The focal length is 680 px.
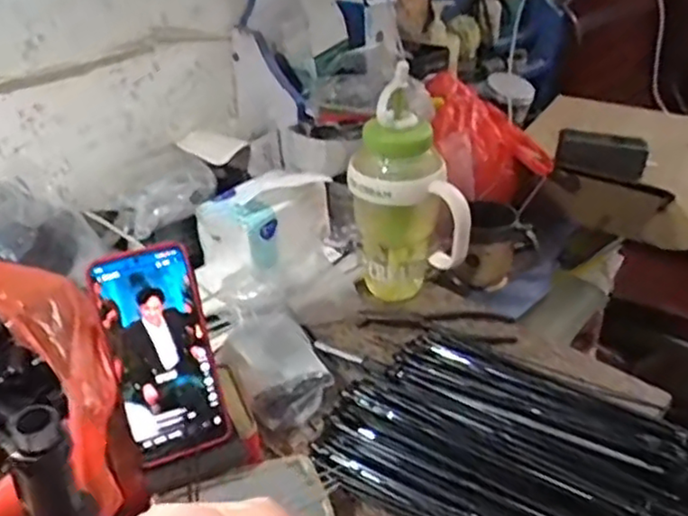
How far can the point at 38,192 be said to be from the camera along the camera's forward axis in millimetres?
750

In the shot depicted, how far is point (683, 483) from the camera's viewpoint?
558mm

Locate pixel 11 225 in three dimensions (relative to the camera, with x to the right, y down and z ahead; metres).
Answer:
(-0.343, -0.034, 0.704)

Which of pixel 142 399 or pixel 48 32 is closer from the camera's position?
pixel 142 399

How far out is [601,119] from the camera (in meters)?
1.448

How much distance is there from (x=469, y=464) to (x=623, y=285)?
96.6cm

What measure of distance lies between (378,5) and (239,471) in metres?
0.722

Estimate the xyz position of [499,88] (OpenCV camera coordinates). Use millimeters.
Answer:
(274, -297, 1199)

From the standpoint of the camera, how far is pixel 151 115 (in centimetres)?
91.7

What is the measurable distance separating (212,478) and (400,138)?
387mm

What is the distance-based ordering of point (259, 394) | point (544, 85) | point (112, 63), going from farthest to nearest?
point (544, 85)
point (112, 63)
point (259, 394)

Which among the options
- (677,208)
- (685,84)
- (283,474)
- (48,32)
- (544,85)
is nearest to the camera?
(283,474)

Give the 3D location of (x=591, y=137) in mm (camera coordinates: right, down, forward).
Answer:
(373, -182, 1032)

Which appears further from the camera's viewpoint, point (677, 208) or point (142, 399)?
point (677, 208)

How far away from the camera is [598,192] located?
105.3 centimetres

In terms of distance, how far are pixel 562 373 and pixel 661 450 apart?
5.58 inches

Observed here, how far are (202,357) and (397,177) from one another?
0.296 meters

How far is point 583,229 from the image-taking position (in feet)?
3.696

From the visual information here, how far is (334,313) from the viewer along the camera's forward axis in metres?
0.826

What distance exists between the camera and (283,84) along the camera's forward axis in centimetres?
95.3

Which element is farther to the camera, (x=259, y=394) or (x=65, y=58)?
(x=65, y=58)

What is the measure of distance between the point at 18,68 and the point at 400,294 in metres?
0.514

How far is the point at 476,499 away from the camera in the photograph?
0.553 m
